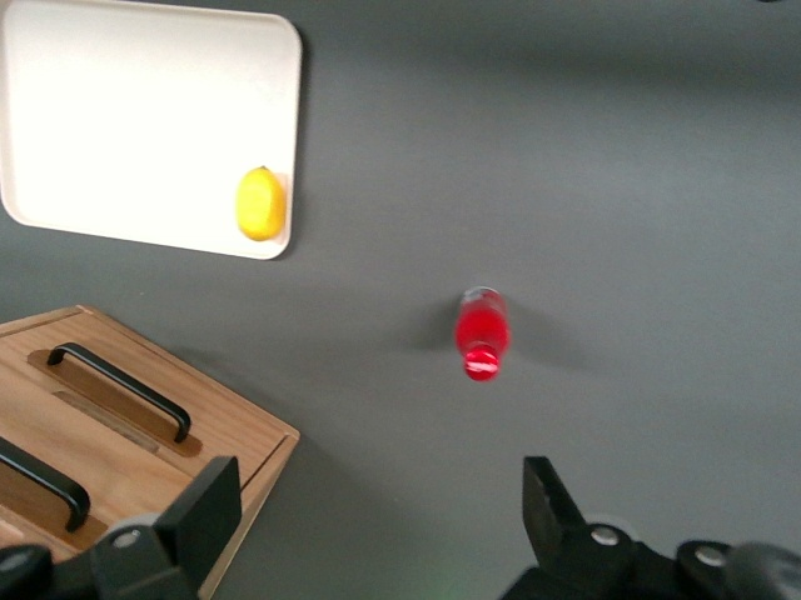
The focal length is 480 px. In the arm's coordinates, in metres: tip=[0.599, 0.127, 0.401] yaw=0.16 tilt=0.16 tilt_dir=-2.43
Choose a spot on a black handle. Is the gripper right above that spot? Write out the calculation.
Black handle: at (15, 456)
Going straight down, the gripper lands at: (449, 269)
Error right in the image: about -0.312 m
Error up in the image: about -0.101 m
Image right, in the arm's axes = (cos(yaw), sin(yaw)) = (cos(0.16), sin(0.16)) = (0.987, 0.159)
Image up, in the arm's axes = (-sin(yaw), cos(yaw)) = (-0.159, 0.987)
Move = error right * image right + error up * image up = -0.312 * (0.987, 0.159) + (-0.101) * (-0.159, 0.987) = (-0.292, -0.149) m
Goal = tip + move = (0.599, 0.127) + (-0.292, -0.149) = (0.307, -0.022) m
Length of the move = sqrt((-0.292)^2 + (-0.149)^2) = 0.328 m
Lined up (within 0.02 m)? 0.328 >= 0.02, so no
